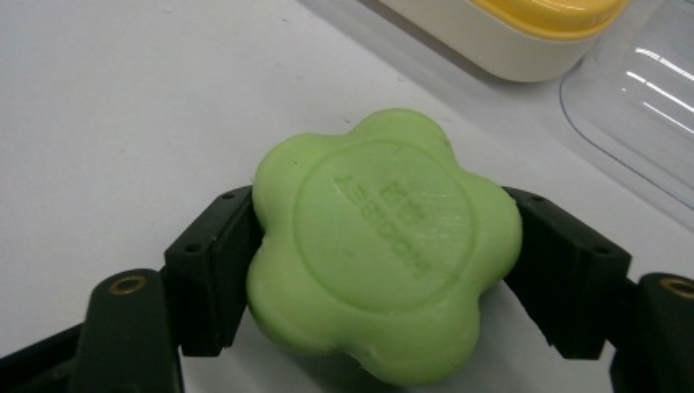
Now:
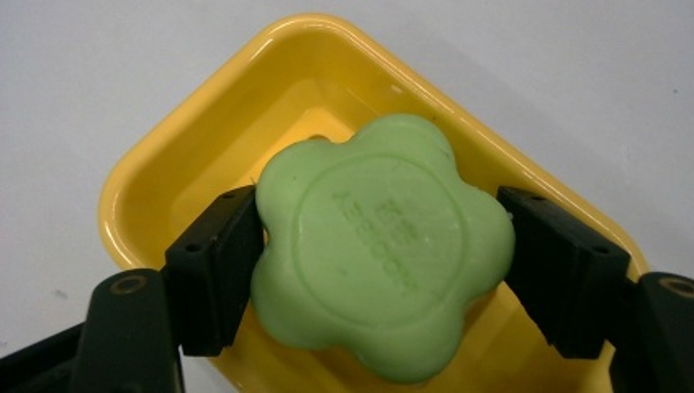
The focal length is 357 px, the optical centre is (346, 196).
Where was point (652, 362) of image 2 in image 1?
on the gripper
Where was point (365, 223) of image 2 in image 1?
moved
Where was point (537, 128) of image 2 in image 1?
out of view
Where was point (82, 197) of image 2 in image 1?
out of view
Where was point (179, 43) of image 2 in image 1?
out of view
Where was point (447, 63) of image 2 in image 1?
out of view
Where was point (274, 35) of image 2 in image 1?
out of view
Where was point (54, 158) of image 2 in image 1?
out of view
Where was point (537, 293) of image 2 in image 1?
on the gripper
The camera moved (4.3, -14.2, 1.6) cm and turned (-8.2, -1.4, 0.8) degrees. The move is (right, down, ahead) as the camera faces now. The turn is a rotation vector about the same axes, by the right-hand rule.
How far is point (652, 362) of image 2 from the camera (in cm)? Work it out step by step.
In image 1: it moves with the camera, so can't triangulate
Depth by eye ≈ 5.4 cm
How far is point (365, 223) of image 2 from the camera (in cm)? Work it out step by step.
In image 1: it moved, so can't triangulate
Depth by eye ≈ 6.8 cm
